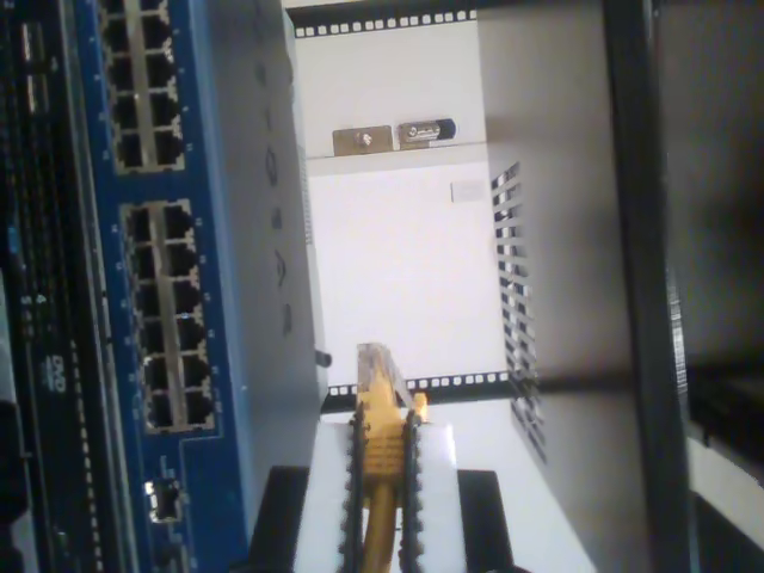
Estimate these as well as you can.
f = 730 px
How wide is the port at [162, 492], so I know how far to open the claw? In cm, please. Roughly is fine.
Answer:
1
